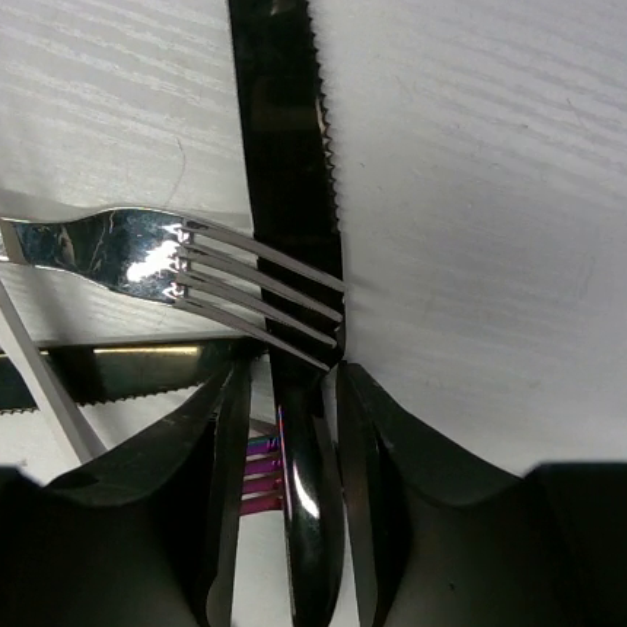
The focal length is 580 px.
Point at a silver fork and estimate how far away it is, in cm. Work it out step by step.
Pixel: (148, 254)
Edge pixels: (43, 221), (342, 320)
Apparent size = sqrt((342 - 43)^2 + (320 - 221)^2) = 315 px
True size: about 7.5 cm
Depth = focal length * true size / apparent size = 580 * 7.5 / 315 = 13.8 cm
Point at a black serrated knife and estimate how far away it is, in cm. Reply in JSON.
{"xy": [287, 165], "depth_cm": 12.6}
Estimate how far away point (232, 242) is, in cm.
13.5
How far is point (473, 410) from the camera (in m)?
0.151
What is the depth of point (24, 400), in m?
0.156
